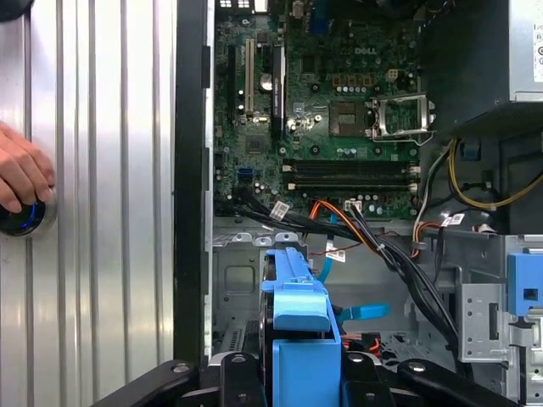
Prompt: Relative to the camera, is the blue carrier @ (297, 305) farther off than pixel (39, 162)? Yes or no?
Response: No.

Prompt: In this picture, how far from the camera is the cage floor @ (242, 275), in mm? Use a full sentence.
Response: The cage floor @ (242, 275) is at a depth of 414 mm.

Prompt: Please determine how far apart the cage floor @ (242, 275) and the blue carrier @ (297, 305) are. (in mm) Use a full sentence.
Response: Between the cage floor @ (242, 275) and the blue carrier @ (297, 305), the distance is 310 mm.

Prompt: Is pixel (265, 107) further back in the scene than pixel (494, 307)? Yes or no?
Response: Yes.

Prompt: Report the depth value at pixel (540, 281). (in mm) Use a full sentence.
Response: Pixel (540, 281) is at a depth of 247 mm.

